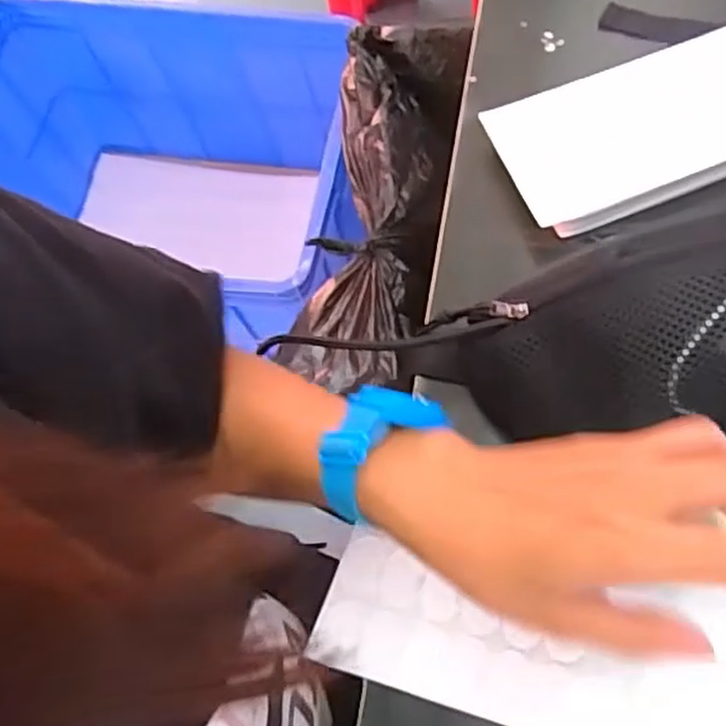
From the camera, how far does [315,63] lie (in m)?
1.165

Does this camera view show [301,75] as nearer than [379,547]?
No

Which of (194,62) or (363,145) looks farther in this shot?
(194,62)

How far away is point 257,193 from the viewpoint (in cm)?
140.1

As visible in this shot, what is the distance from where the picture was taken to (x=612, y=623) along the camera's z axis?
24.2 centimetres

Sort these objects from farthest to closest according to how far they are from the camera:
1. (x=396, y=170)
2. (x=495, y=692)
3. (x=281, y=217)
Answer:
(x=281, y=217) → (x=396, y=170) → (x=495, y=692)

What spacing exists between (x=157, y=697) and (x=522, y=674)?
168mm

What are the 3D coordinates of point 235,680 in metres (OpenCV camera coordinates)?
(-0.042, 0.111, 0.253)

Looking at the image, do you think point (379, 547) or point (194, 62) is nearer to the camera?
point (379, 547)

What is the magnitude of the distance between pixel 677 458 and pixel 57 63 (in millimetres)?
1296

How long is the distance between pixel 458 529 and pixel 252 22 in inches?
41.94

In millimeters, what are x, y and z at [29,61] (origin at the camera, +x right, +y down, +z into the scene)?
(-506, -473, 1283)

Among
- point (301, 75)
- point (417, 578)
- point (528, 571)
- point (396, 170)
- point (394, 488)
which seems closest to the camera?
point (528, 571)

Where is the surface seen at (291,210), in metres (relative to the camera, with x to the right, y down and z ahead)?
(-0.120, -0.285, 1.404)

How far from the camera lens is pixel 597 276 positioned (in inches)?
12.56

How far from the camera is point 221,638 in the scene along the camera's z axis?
25.0cm

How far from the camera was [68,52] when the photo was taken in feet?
4.140

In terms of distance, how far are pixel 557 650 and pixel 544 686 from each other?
17 millimetres

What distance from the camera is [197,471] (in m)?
0.267

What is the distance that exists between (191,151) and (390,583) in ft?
3.831

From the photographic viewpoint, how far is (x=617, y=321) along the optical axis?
31.2 cm

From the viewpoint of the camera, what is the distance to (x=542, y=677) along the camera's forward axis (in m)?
0.316

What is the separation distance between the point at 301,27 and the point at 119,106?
0.382m
